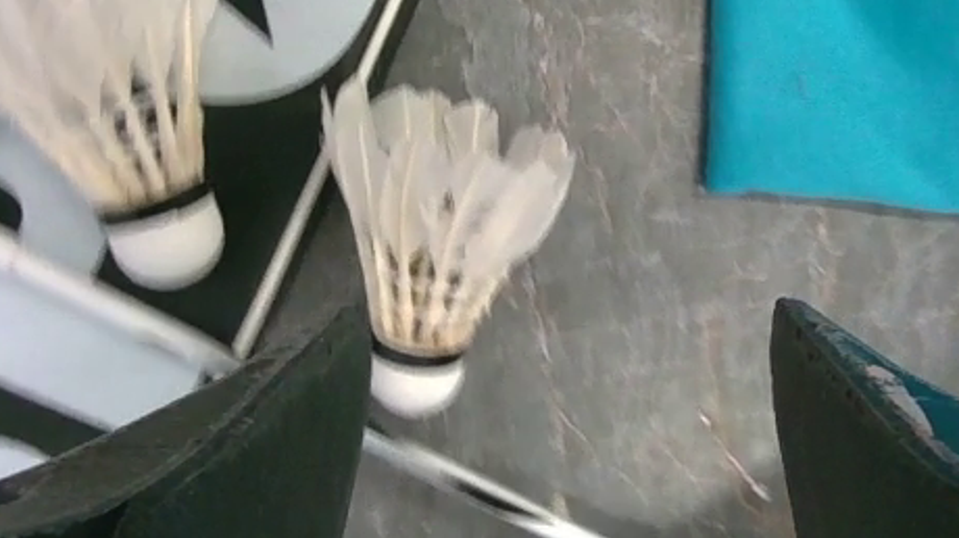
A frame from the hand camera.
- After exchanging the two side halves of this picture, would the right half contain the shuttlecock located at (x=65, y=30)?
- Yes.
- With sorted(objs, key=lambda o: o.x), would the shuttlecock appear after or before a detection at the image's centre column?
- Before.
